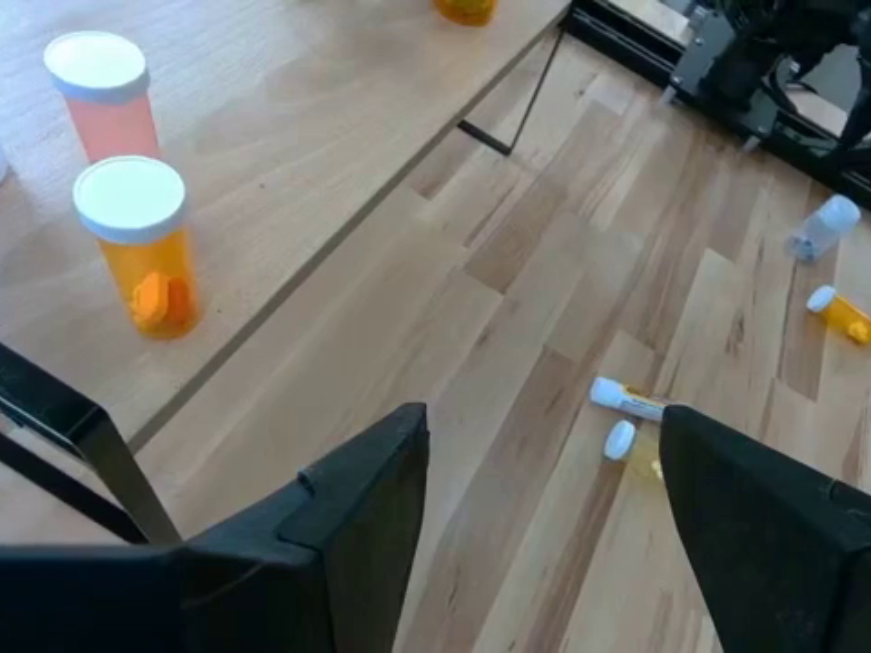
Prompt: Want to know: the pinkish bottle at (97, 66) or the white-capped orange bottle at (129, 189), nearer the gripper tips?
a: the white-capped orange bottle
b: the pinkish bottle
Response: a: the white-capped orange bottle

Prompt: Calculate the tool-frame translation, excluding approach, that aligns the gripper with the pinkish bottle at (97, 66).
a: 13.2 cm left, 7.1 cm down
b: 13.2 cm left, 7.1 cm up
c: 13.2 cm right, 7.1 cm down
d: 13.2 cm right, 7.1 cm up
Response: b: 13.2 cm left, 7.1 cm up

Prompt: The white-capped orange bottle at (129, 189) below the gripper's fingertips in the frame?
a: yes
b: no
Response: b: no

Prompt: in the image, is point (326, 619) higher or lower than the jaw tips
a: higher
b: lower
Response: b: lower

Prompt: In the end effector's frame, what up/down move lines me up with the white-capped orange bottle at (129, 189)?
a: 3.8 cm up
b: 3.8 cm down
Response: a: 3.8 cm up

